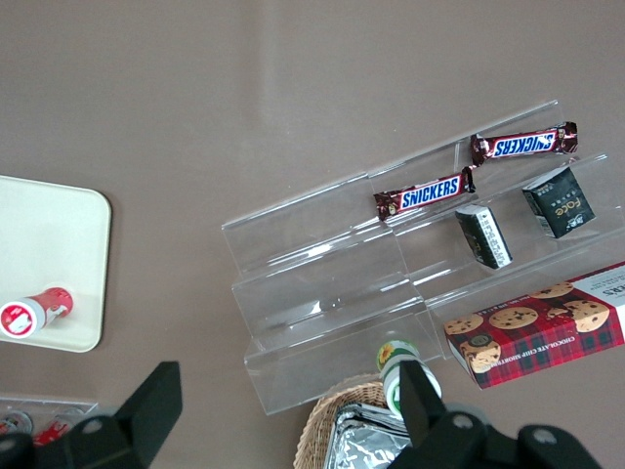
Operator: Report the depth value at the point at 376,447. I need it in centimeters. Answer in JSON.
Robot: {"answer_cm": 52.1}
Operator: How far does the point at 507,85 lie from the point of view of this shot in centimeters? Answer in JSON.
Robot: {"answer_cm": 55.0}
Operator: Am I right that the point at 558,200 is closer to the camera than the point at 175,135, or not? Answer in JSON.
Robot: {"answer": true}
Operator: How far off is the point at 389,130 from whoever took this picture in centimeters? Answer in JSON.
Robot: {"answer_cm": 55.7}
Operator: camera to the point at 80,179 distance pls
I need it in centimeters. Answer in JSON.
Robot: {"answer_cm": 57.1}
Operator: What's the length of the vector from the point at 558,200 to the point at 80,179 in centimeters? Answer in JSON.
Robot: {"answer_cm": 64.5}
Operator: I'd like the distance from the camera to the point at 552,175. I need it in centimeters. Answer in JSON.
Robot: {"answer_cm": 47.1}
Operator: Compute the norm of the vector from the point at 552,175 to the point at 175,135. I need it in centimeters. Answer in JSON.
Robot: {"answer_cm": 50.2}
